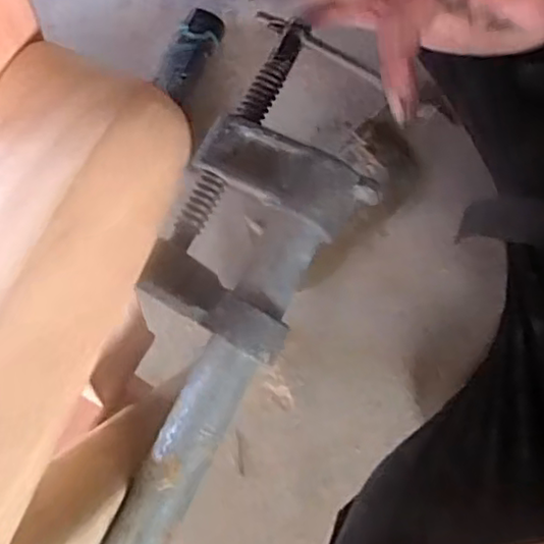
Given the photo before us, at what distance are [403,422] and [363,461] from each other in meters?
0.057

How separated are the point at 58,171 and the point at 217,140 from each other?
0.656 feet

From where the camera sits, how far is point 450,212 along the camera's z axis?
28.96 inches

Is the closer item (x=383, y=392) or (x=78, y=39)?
(x=383, y=392)

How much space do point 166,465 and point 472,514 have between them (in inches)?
6.80

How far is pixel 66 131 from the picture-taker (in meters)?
0.129

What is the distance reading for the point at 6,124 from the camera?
0.131m

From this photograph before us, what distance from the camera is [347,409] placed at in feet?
2.399

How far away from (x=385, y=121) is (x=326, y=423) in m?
0.327

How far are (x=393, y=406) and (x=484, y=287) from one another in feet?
0.510

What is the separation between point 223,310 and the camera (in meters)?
0.309

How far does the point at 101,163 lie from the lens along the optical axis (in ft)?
0.424

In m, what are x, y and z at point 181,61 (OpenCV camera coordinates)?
(-0.104, -0.242, 0.732)

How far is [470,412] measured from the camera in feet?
1.375

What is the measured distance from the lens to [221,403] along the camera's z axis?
31.4 centimetres

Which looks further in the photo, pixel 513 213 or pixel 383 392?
pixel 383 392

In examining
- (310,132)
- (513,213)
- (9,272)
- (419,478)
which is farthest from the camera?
(310,132)

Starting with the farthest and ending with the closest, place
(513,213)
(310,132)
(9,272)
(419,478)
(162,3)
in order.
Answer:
(162,3) → (310,132) → (513,213) → (419,478) → (9,272)

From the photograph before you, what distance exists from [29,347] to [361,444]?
2.088ft

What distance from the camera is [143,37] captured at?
2.631ft

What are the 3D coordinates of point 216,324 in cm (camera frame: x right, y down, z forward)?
(-2.5, 2.1, 30.6)

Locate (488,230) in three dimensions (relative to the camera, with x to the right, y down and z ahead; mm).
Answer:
(153, -32, 479)
